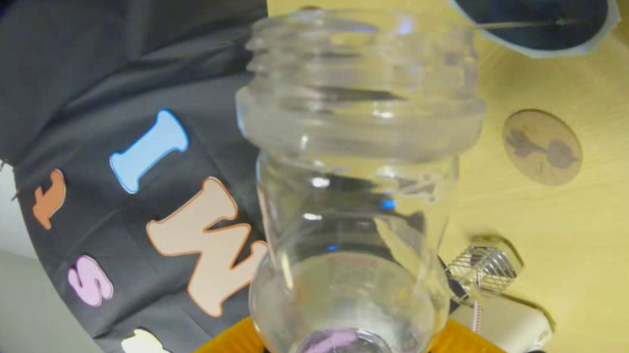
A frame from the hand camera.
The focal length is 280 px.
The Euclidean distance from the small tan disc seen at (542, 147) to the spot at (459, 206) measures 23 cm.
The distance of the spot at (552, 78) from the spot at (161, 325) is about 113 cm.
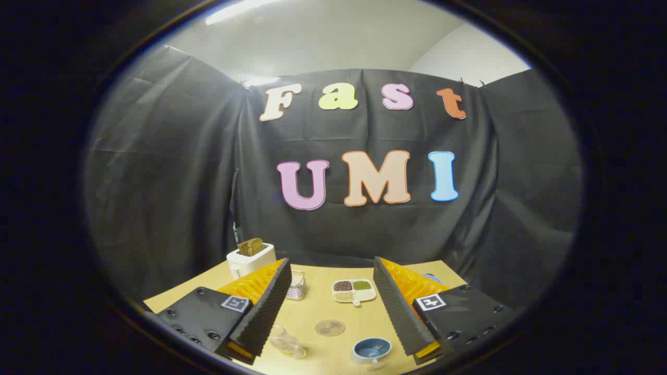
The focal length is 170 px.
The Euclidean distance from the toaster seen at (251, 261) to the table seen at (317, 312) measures 29 cm.
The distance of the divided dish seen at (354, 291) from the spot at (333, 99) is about 115 cm.
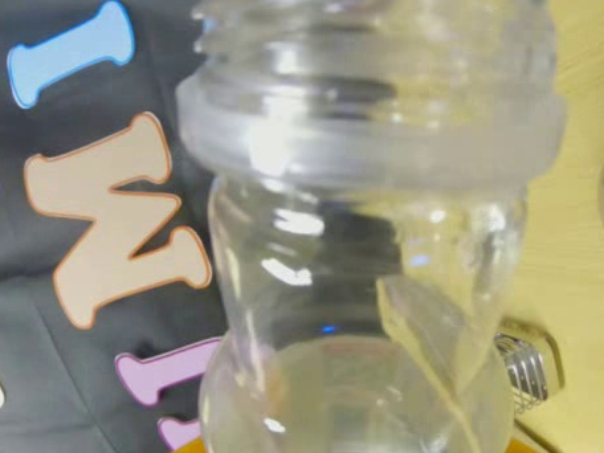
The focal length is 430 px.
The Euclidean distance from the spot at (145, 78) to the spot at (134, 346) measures 57 cm.
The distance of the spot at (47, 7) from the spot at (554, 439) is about 127 cm.
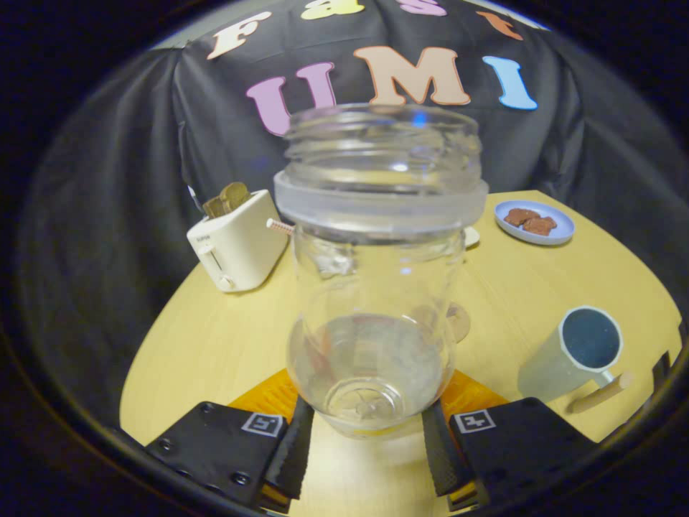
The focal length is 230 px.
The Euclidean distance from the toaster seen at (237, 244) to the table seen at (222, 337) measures 18 cm.
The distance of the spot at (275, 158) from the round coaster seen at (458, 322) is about 74 cm.
